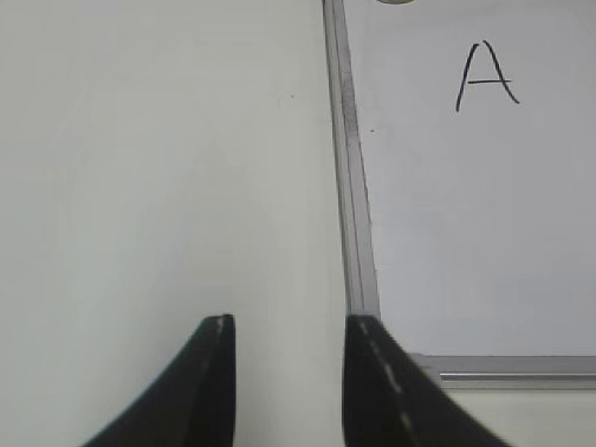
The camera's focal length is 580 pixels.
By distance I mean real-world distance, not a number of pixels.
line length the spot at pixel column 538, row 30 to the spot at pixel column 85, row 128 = 0.414 meters
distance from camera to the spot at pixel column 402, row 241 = 0.407 meters
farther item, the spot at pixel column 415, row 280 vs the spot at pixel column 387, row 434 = The spot at pixel column 415, row 280
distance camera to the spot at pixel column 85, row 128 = 0.468 meters
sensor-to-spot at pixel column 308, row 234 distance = 0.412 meters
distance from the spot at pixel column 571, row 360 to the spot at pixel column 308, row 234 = 0.179 meters
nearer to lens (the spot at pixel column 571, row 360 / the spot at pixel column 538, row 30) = The spot at pixel column 571, row 360
